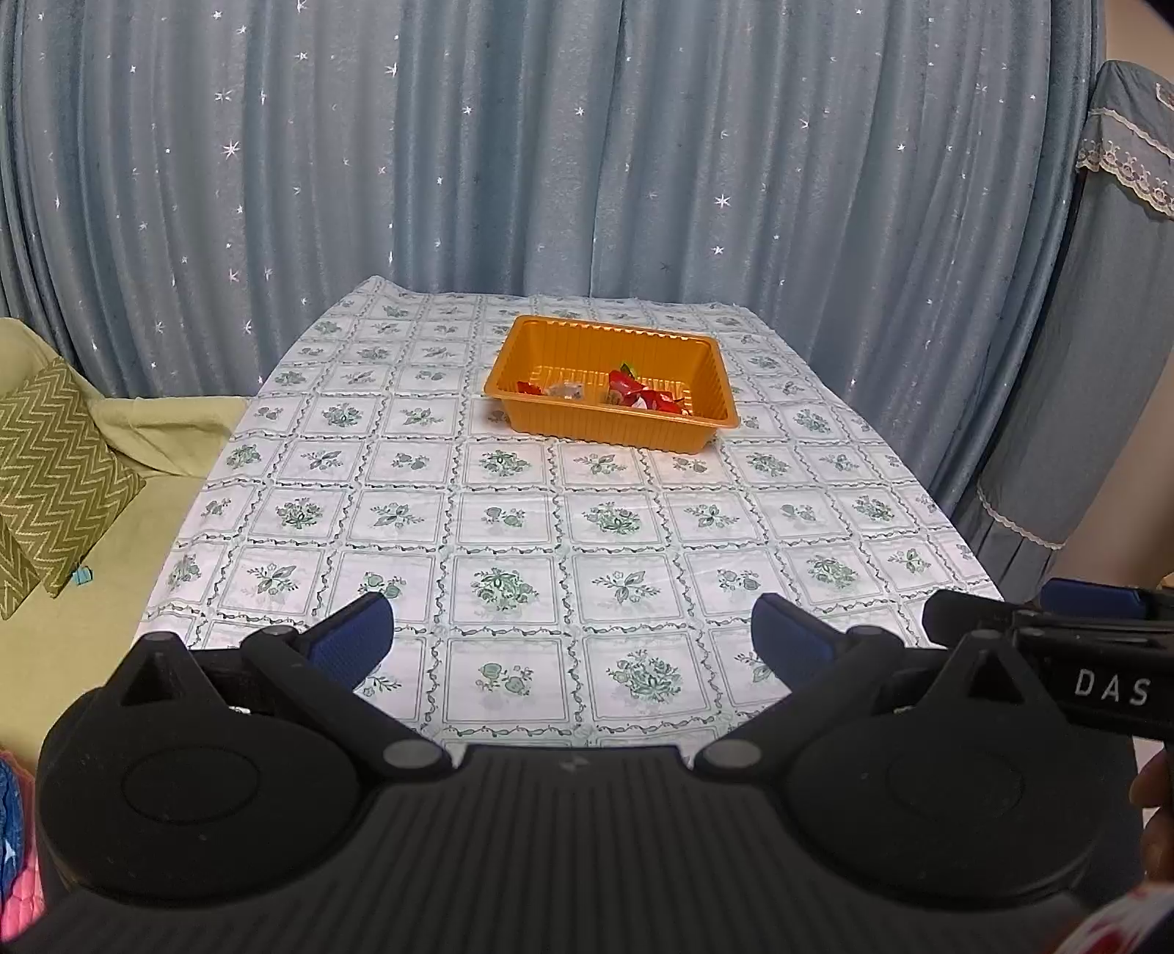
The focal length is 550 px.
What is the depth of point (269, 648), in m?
0.085
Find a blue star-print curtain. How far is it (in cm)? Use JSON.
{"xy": [588, 147], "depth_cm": 86.2}
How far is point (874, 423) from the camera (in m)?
1.405
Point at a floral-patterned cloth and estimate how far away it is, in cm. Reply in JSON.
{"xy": [514, 514], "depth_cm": 51.1}
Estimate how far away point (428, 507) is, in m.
0.509
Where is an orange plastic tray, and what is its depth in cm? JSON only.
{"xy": [558, 346], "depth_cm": 73.1}
